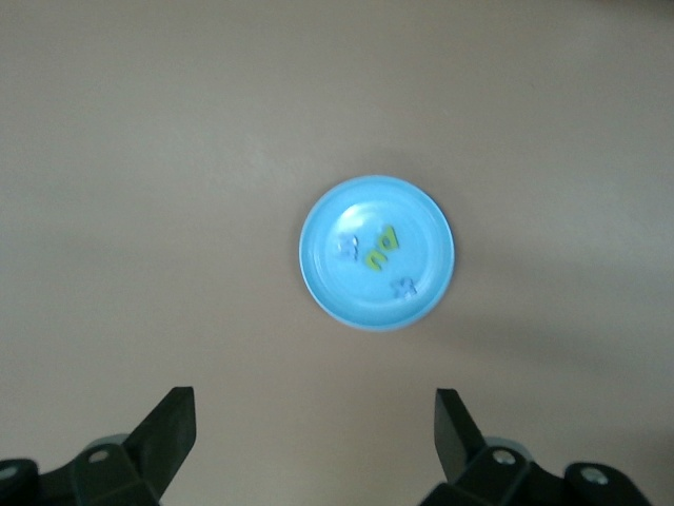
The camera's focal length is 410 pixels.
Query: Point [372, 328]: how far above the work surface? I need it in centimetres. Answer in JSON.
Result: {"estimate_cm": 2}
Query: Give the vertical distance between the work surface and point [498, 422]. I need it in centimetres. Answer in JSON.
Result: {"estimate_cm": 0}
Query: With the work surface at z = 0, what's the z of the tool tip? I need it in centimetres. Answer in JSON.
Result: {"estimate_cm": 40}
